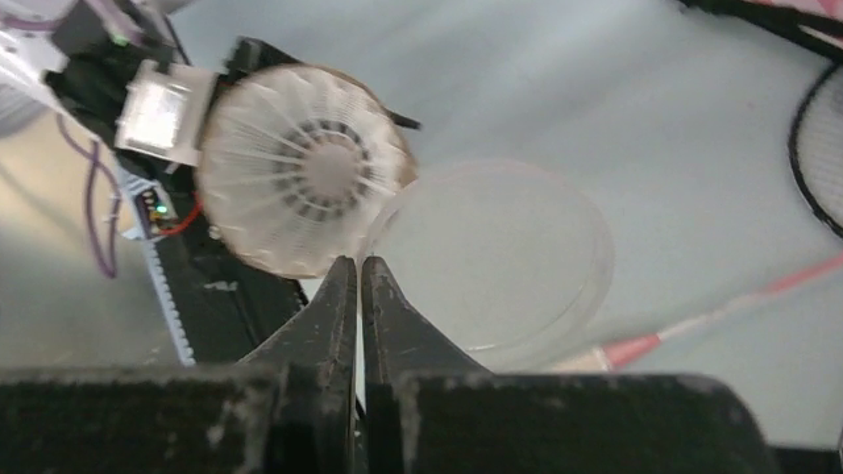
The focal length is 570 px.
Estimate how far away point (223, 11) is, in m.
0.749
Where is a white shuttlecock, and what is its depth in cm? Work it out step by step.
Location: (308, 162)
Opposite edges: (231, 249), (358, 84)
Size in pixels = √((358 − 231)² + (249 − 84)²) = 208 px
Actual size ≈ 6.8 cm
Depth = focal length × actual size / size in pixels = 570 × 6.8 / 208 = 18.6 cm
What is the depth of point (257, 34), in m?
0.716
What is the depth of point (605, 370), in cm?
44.6
